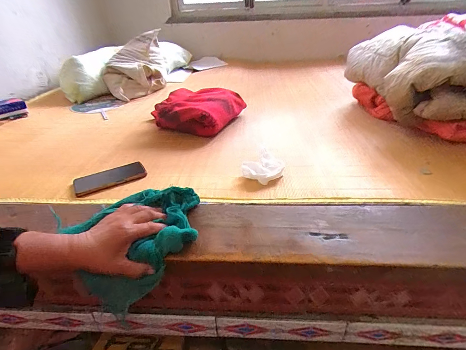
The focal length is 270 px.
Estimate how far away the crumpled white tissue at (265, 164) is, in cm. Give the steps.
Edges: (243, 177), (271, 153)
Physical span across the view: about 8.5 cm
Span in pixels = sqrt((271 - 243)^2 + (177 - 153)^2) = 37 px
Depth = focal length * physical span / span in pixels = 270 * 8.5 / 37 = 62.0 cm
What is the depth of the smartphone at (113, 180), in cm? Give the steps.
Edges: (73, 189), (144, 167)
Physical span across the view: about 17.9 cm
Span in pixels = sqrt((144 - 73)^2 + (189 - 167)^2) = 74 px
Depth = focal length * physical span / span in pixels = 270 * 17.9 / 74 = 65.3 cm
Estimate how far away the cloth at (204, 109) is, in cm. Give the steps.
Edges: (151, 112), (241, 112)
Physical span across the view: about 31.4 cm
Span in pixels = 241 - 151 = 90 px
Depth = focal length * physical span / span in pixels = 270 * 31.4 / 90 = 94.2 cm
